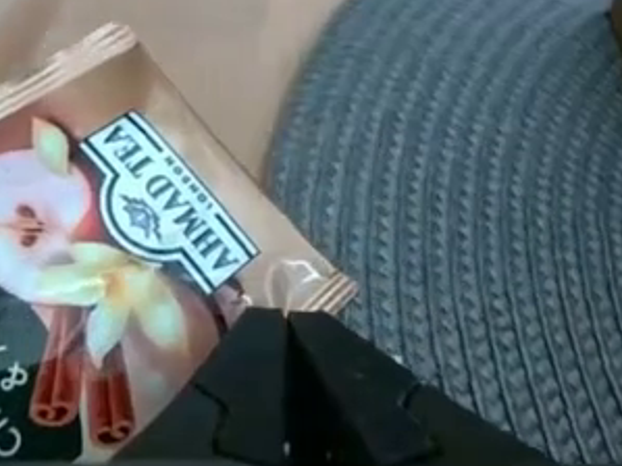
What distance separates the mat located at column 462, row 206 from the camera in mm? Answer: Seen from the camera, the mat located at column 462, row 206 lies at a depth of 132 millimetres.
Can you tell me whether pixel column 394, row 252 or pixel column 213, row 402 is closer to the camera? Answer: Of the two, pixel column 394, row 252 and pixel column 213, row 402, the one nearest the camera is pixel column 213, row 402.
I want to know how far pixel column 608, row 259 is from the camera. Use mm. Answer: The camera depth at pixel column 608, row 259 is 129 millimetres.
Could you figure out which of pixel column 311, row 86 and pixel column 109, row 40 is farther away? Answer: Measured from the camera, the farther of pixel column 311, row 86 and pixel column 109, row 40 is pixel column 311, row 86.
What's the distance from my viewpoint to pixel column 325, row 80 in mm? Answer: Looking through the camera, pixel column 325, row 80 is about 141 millimetres away.
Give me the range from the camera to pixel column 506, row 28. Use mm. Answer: From the viewpoint of this photo, pixel column 506, row 28 is 165 millimetres away.
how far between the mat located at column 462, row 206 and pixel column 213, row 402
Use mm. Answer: Measured point to point, the mat located at column 462, row 206 and pixel column 213, row 402 are 75 millimetres apart.
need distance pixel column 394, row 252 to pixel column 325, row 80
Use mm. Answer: The actual distance between pixel column 394, row 252 and pixel column 325, row 80 is close to 42 millimetres.
